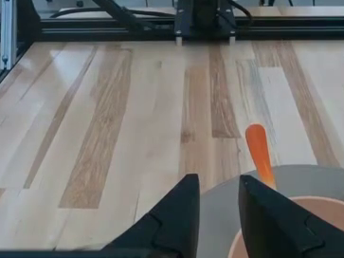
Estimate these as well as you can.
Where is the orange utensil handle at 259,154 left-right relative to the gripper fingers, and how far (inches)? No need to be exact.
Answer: Right 2 inches.
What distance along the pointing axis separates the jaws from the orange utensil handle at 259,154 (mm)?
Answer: Approx. 135 millimetres.
